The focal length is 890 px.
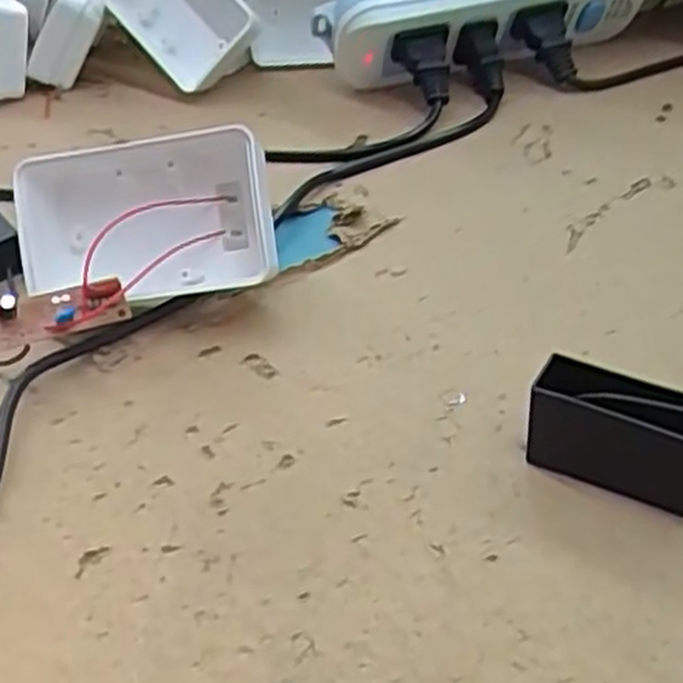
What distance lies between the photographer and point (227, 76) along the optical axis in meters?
0.511

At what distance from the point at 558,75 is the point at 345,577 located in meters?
0.315

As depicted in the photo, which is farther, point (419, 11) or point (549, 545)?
point (419, 11)

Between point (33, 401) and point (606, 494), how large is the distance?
18.5cm

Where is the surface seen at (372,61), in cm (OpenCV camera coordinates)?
(1.6, -14.5, 45.9)

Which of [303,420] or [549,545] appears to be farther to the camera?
[303,420]

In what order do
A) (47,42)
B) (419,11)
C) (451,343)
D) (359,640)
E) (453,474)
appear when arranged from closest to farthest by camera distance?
1. (359,640)
2. (453,474)
3. (451,343)
4. (419,11)
5. (47,42)

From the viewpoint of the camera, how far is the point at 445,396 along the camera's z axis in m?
0.284

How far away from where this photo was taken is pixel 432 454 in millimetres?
267

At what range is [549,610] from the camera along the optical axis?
22.1cm

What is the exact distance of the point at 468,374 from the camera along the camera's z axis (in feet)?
0.959

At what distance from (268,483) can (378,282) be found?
0.341 ft

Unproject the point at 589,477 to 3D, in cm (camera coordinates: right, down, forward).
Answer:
(7.0, 3.8, 25.1)

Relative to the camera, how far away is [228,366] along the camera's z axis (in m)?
0.308

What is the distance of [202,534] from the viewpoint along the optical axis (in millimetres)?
250

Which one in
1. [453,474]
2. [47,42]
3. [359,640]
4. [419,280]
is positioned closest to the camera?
[359,640]

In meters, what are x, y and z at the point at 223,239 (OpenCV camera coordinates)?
(-0.044, -0.038, 0.332)

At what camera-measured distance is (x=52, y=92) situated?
514mm

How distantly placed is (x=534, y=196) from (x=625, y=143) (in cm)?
6.0

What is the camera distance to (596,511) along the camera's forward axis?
24.5 cm

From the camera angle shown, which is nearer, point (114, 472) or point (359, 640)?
point (359, 640)

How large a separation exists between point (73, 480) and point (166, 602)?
0.186ft
